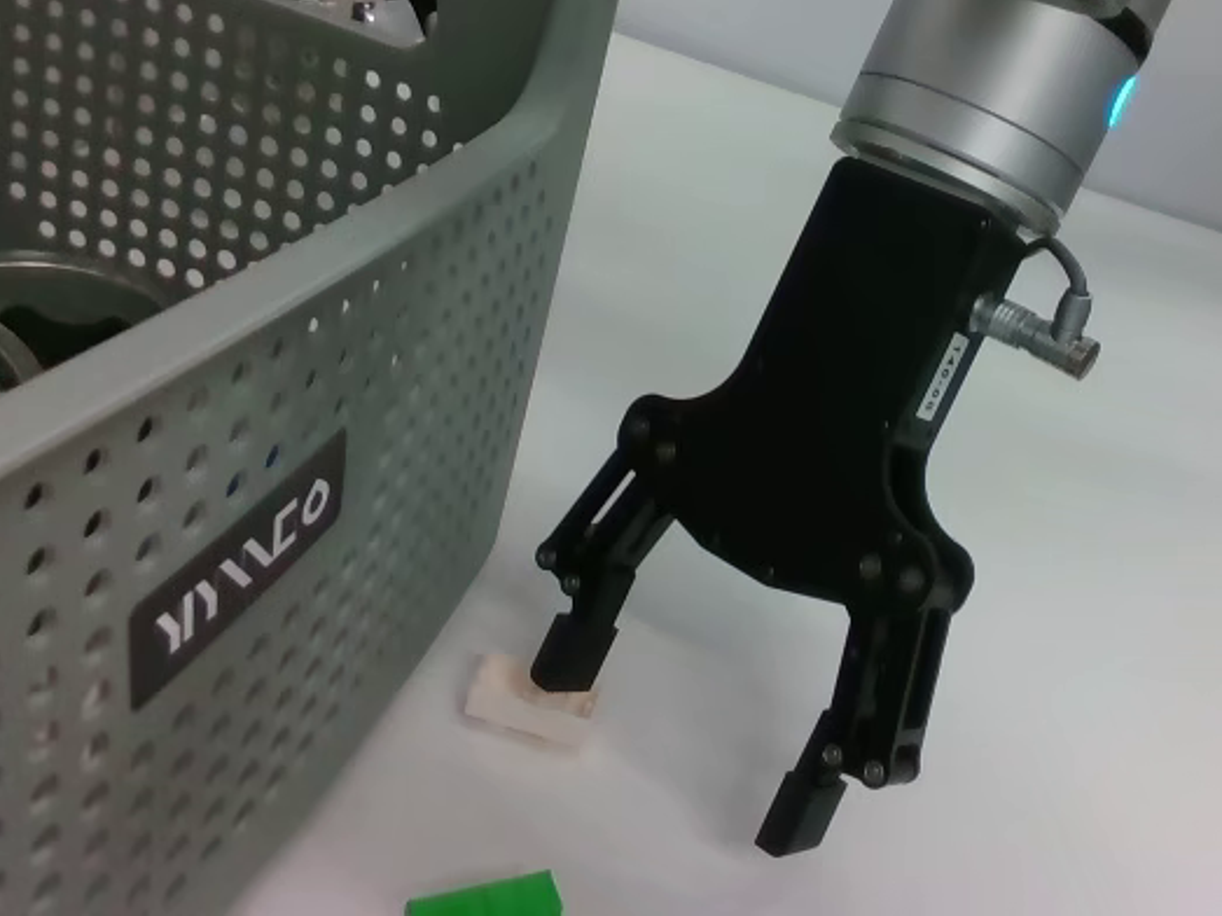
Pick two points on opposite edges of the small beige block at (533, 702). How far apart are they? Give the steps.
True size ≈ 3.1 cm
Endpoints: (470, 681), (589, 722)
Apparent size = √((589 - 470)² + (722 - 681)²) = 126 px
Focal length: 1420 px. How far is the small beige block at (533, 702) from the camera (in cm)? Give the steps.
Distance from the camera = focal length × true size / apparent size = 1420 × 3.1 / 126 = 34.9 cm
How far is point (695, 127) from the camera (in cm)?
77.1
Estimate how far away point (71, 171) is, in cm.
43.3
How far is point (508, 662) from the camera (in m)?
0.361
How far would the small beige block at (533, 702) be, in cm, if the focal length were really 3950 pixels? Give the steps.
Distance from the camera = focal length × true size / apparent size = 3950 × 3.1 / 126 = 97.2 cm
